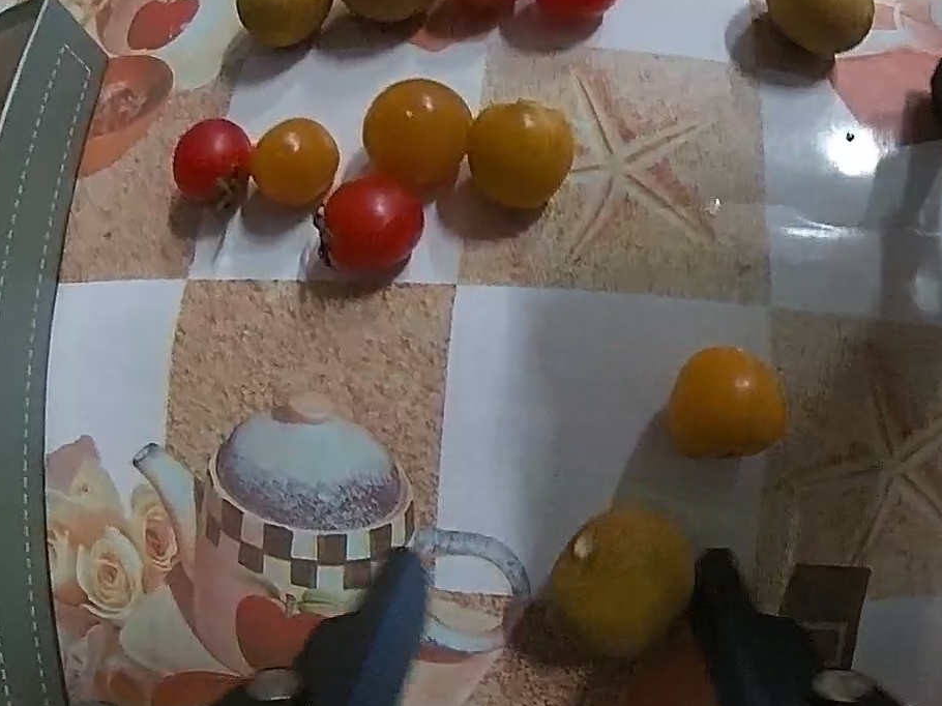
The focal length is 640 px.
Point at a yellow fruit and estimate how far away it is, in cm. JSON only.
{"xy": [622, 579], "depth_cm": 11.2}
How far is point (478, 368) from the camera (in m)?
0.129
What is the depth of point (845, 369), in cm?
13.0
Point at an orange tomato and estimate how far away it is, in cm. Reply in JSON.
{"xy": [726, 403], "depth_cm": 11.0}
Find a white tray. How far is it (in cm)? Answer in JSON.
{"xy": [19, 354], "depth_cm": 11.4}
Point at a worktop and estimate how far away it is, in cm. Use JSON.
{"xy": [812, 230], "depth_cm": 13.3}
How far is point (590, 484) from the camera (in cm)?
12.7
